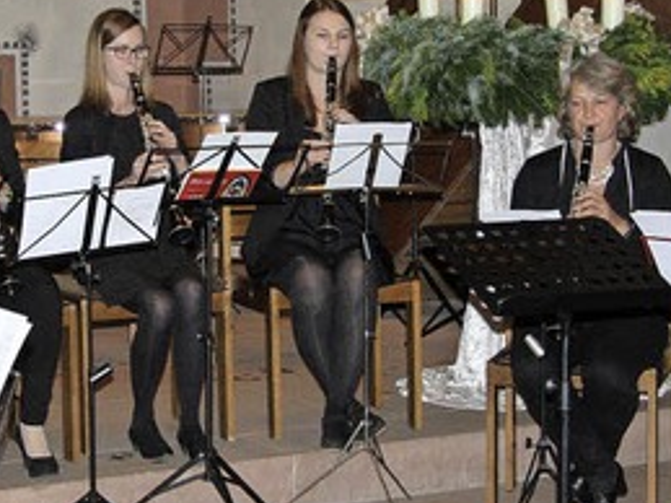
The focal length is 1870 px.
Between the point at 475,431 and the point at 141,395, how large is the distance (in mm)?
1099

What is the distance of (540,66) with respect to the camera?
243 inches

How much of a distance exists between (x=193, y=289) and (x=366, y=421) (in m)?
0.66

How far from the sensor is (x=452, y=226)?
409 cm

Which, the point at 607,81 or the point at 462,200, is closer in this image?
the point at 607,81

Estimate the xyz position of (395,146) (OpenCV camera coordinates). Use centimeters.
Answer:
(17, -30, 526)

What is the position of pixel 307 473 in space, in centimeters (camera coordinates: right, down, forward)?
(-9, 67, 567)

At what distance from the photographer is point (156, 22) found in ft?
36.4

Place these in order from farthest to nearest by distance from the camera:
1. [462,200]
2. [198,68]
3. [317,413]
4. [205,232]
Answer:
1. [198,68]
2. [462,200]
3. [317,413]
4. [205,232]

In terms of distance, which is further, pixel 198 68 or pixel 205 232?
pixel 198 68

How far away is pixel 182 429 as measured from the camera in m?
5.67

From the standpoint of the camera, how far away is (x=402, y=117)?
629 centimetres

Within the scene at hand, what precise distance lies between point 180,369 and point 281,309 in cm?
39

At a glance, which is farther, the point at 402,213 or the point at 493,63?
the point at 402,213

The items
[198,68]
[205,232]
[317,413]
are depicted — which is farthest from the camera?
[198,68]

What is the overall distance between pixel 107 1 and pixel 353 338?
577 cm

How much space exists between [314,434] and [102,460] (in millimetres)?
729

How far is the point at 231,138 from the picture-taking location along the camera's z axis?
16.6ft

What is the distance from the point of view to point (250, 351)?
25.5 feet

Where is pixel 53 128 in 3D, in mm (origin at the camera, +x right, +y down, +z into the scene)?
(-1376, -600, 9072)

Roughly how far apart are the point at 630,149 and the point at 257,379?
2011 mm

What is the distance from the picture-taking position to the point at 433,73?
6175 millimetres

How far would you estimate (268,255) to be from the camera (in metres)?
5.86
